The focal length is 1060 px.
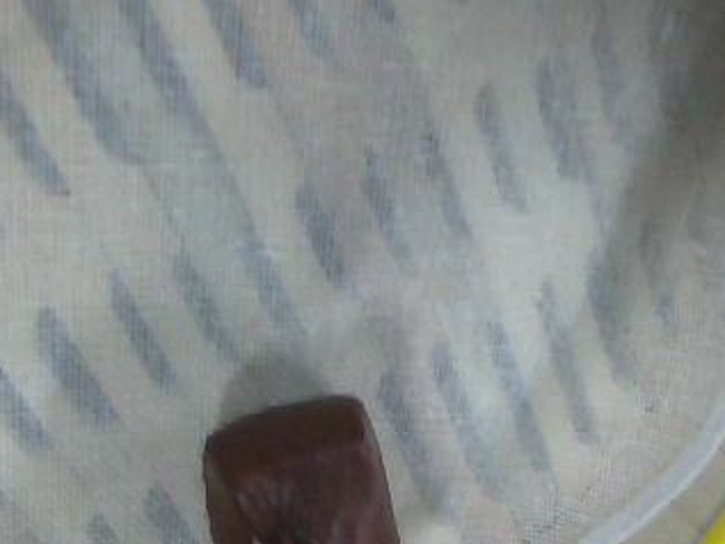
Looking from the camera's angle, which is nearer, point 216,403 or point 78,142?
point 78,142

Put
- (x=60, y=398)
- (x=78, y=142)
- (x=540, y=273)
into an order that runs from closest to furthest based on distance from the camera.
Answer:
(x=78, y=142) < (x=60, y=398) < (x=540, y=273)

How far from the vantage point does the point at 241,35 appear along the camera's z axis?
7.54 inches

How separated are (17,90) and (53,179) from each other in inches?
0.70

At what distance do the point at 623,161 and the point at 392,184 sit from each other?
0.05 meters

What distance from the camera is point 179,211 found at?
202 millimetres

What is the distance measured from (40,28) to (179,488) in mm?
102

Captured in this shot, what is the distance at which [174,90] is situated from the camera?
191 mm

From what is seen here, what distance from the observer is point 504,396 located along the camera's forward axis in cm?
24.9

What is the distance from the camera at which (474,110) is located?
0.706ft

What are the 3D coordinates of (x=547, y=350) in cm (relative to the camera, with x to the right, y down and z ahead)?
(4.3, 1.8, 24.9)

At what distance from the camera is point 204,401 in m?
0.22

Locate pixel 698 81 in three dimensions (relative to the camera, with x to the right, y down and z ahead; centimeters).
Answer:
(7.2, -4.1, 22.8)

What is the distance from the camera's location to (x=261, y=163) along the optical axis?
204 millimetres

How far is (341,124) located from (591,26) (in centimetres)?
5.5

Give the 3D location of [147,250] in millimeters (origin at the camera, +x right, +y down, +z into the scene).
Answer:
(-41, -4, 203)

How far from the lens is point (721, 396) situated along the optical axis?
249mm

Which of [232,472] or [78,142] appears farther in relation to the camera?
[232,472]

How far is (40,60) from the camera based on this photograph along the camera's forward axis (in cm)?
18.0

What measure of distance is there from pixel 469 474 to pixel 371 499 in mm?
48

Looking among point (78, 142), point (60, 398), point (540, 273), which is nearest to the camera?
point (78, 142)

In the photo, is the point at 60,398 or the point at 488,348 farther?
the point at 488,348

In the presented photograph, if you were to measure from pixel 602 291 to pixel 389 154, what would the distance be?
66 millimetres
